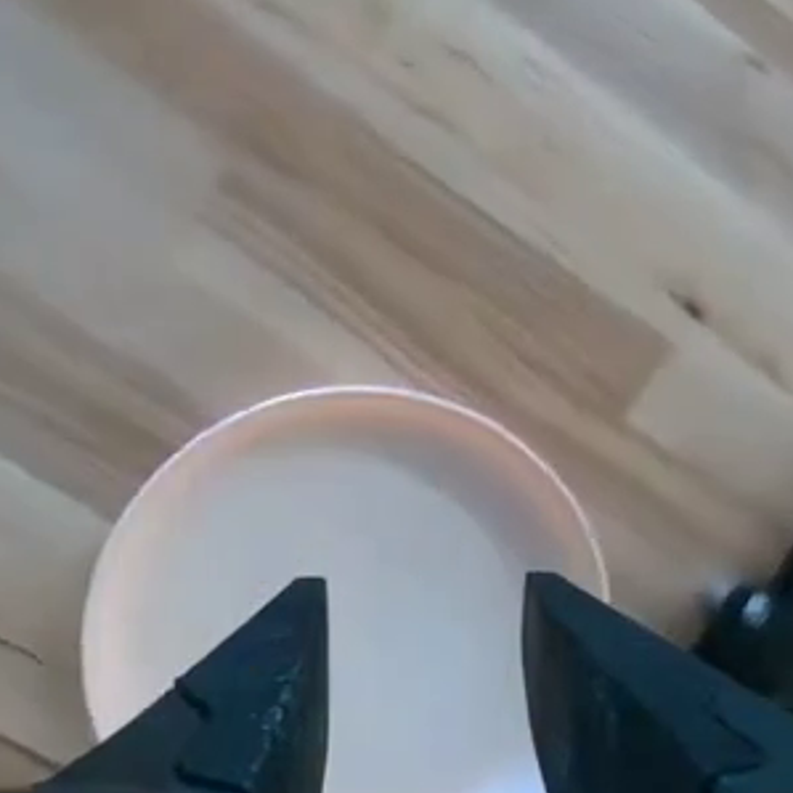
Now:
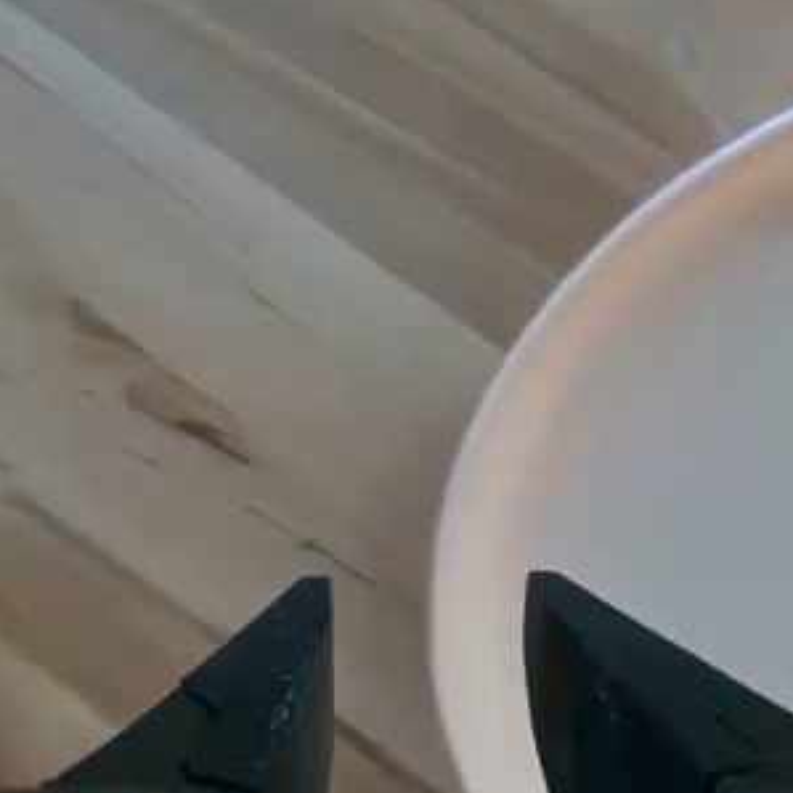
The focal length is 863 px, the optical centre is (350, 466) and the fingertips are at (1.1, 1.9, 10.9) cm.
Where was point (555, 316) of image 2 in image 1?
[137, 508]
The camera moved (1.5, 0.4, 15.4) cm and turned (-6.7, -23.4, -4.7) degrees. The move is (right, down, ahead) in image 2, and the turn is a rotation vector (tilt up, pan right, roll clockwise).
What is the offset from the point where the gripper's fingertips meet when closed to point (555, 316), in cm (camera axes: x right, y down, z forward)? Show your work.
In image 1: (137, 508)
Lens distortion: small
Without the rotation = (137, 508) rotated by (6.7, 23.4, 4.7) degrees = (496, 403)
Shift in y = 403 - 316 = 87 px
Pixels from centre = 403 - 466 = -63 px
Depth = (focal length · move down - pixels from centre · move ahead) / shift = (863 · 0.4 - (-63) · 15.4) / 87 = (345.2 - (-970.2)) / 87 = 1315.4 / 87 = 15.1 cm
Right of the camera = (x - centre x) · depth / focal length = (555 - 350) · 15.1 / 863 = 3.6 cm
Down from the camera = (y - centre y) · depth / focal length = (316 - 466) · 15.1 / 863 = -2.6 cm
From the fingertips = (right, down, depth) - fingertips = (3.6, -2.6, 15.1) - (1.1, 1.9, 10.9) = (2.5, -4.5, 4.2) cm
Would the fingertips close on that exact spot? no
